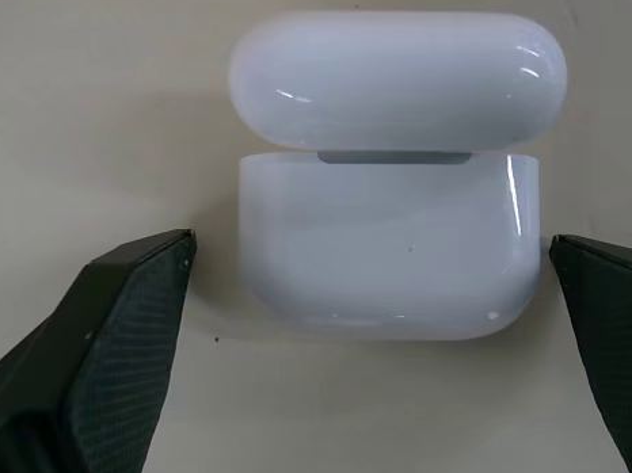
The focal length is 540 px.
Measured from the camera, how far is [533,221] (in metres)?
0.082

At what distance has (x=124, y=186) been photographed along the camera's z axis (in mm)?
104

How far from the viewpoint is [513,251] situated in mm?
80

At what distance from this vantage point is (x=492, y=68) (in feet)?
0.219

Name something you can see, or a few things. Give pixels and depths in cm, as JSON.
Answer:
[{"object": "white case", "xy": [389, 240], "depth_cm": 8.0}]

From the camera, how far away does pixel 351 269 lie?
80 millimetres

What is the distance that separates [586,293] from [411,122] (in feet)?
0.144

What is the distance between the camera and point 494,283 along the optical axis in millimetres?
80

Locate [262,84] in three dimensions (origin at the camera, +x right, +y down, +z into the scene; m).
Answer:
(-0.007, -0.020, 0.071)

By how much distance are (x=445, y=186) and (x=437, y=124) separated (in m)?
0.012

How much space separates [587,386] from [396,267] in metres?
0.039

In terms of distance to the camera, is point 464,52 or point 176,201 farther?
point 176,201

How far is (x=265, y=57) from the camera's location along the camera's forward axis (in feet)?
0.230

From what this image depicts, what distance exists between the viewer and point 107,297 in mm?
69

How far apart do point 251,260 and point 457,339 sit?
0.116 ft

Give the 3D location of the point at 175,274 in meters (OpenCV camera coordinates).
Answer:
(-0.024, 0.006, 0.093)

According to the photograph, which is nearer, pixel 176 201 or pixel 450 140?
pixel 450 140
